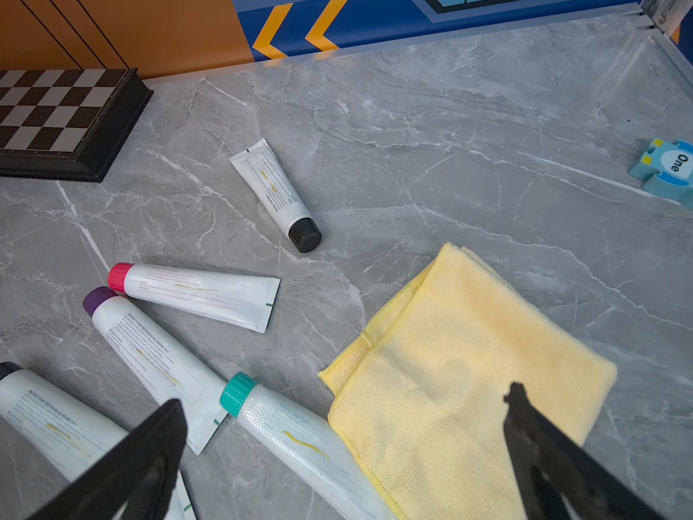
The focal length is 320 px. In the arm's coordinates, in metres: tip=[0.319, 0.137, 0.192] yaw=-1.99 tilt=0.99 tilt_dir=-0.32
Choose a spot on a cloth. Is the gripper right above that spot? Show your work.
Cloth: pixel (467, 348)
Going straight down, the gripper lands at: (379, 425)
Error right in the picture ≈ 0.071 m
Error up in the picture ≈ 0.050 m
Picture right, in the arm's axes = (cos(yaw), sin(yaw)) = (cos(-1.99), sin(-1.99)) = (-0.407, -0.913)
Picture up, in the arm's axes = (-sin(yaw), cos(yaw)) = (0.913, -0.407)
Move = error right × picture right + error up × picture up = 0.071 × (-0.407, -0.913) + 0.050 × (0.913, -0.407) = (0.017, -0.085) m
Goal = tip + move = (0.319, 0.137) + (0.017, -0.085) = (0.336, 0.052) m
Distance to move = √(0.017² + (-0.085)²) = 0.087 m
Lined up (within 0.02 m)? 0.087 ≥ 0.02, so no
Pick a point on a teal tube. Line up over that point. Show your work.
Teal tube: pixel (292, 428)
Going straight down, the gripper lands at: (379, 425)
Error right in the picture ≈ -0.064 m
Error up in the picture ≈ -0.003 m
Picture right, in the arm's axes = (cos(yaw), sin(yaw)) = (cos(-1.99), sin(-1.99)) = (-0.407, -0.913)
Picture up, in the arm's axes = (-sin(yaw), cos(yaw)) = (0.913, -0.407)
Move = error right × picture right + error up × picture up = -0.064 × (-0.407, -0.913) + (-0.003) × (0.913, -0.407) = (0.023, 0.060) m
Goal = tip + move = (0.319, 0.137) + (0.023, 0.060) = (0.342, 0.197) m
Distance to move = √(0.023² + 0.060²) = 0.064 m
Lined up already (within 0.02 m)? 0.064 ≥ 0.02, so no
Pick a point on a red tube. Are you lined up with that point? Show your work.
Red tube: pixel (203, 295)
Going straight down, the gripper lands at: (379, 425)
Error right in the picture ≈ -0.160 m
Error up in the picture ≈ 0.097 m
Picture right, in the arm's axes = (cos(yaw), sin(yaw)) = (cos(-1.99), sin(-1.99)) = (-0.407, -0.913)
Picture up, in the arm's axes = (-sin(yaw), cos(yaw)) = (0.913, -0.407)
Move = error right × picture right + error up × picture up = -0.160 × (-0.407, -0.913) + 0.097 × (0.913, -0.407) = (0.154, 0.107) m
Goal = tip + move = (0.319, 0.137) + (0.154, 0.107) = (0.473, 0.244) m
Distance to move = √(0.154² + 0.107²) = 0.188 m
Lined up (within 0.02 m)? 0.188 ≥ 0.02, so no
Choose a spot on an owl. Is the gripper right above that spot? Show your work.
Owl: pixel (686, 173)
Going straight down, the gripper lands at: (379, 425)
Error right in the picture ≈ 0.288 m
Error up in the picture ≈ 0.190 m
Picture right, in the arm's axes = (cos(yaw), sin(yaw)) = (cos(-1.99), sin(-1.99)) = (-0.407, -0.913)
Picture up, in the arm's axes = (-sin(yaw), cos(yaw)) = (0.913, -0.407)
Move = error right × picture right + error up × picture up = 0.288 × (-0.407, -0.913) + 0.190 × (0.913, -0.407) = (0.056, -0.340) m
Goal = tip + move = (0.319, 0.137) + (0.056, -0.340) = (0.375, -0.203) m
Distance to move = √(0.056² + (-0.340)²) = 0.345 m
Lined up (within 0.02 m)? 0.345 ≥ 0.02, so no
